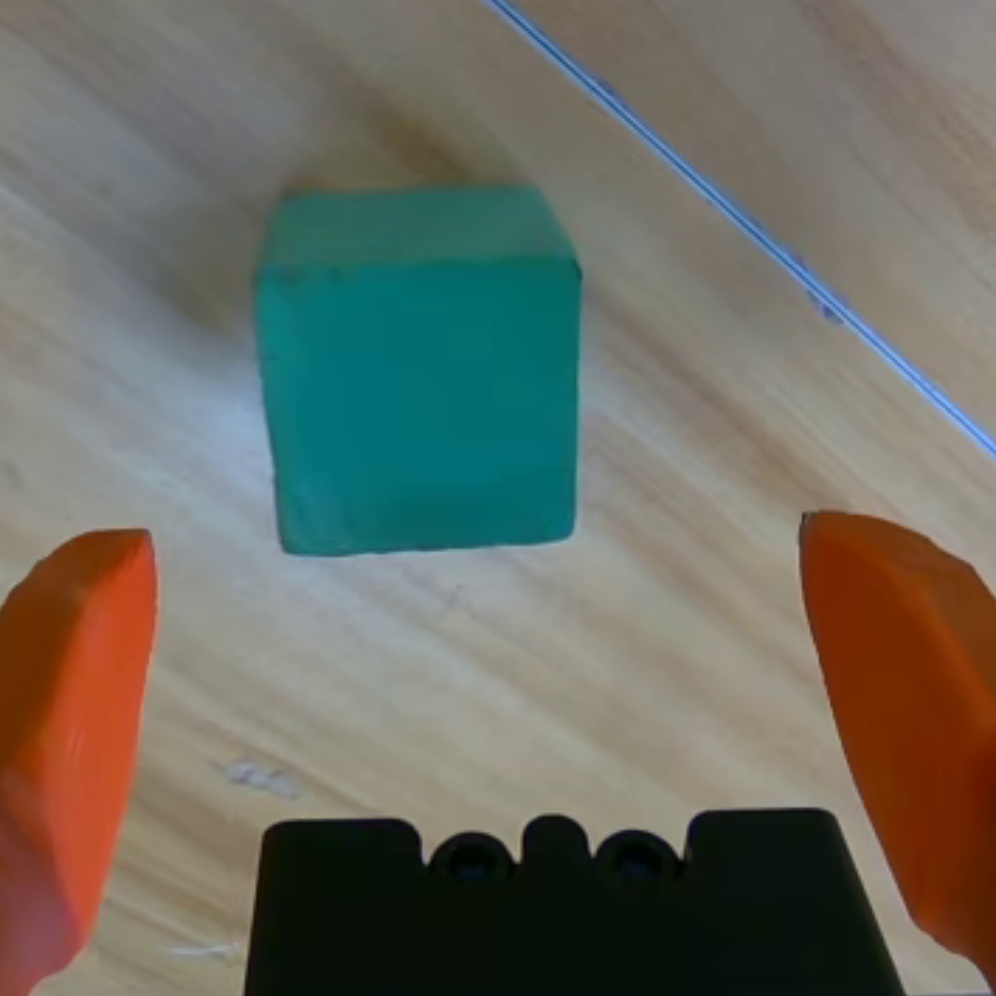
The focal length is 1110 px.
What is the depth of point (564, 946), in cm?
7.1
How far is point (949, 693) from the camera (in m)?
0.103
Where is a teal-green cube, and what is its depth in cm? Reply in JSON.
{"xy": [423, 308], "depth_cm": 13.6}
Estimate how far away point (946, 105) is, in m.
0.164
